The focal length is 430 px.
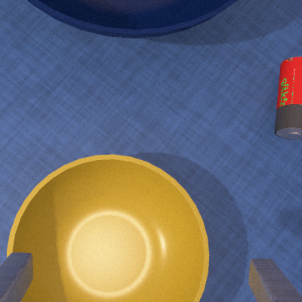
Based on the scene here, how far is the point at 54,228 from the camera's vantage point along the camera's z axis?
0.862 feet

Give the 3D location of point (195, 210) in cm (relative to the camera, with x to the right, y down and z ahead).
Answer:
(2.6, 3.5, 25.4)

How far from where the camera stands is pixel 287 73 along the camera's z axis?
0.961 feet

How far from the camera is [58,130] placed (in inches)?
11.22

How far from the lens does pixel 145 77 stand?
0.301 meters

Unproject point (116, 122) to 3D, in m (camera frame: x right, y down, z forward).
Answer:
(-0.023, -0.019, 0.291)

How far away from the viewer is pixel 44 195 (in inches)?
9.92

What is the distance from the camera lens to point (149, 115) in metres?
0.295

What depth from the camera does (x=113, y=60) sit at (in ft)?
0.988

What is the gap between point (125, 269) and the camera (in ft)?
0.874

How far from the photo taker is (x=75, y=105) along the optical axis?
291 mm

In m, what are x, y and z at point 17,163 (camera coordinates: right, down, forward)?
(-0.086, 0.008, 0.277)
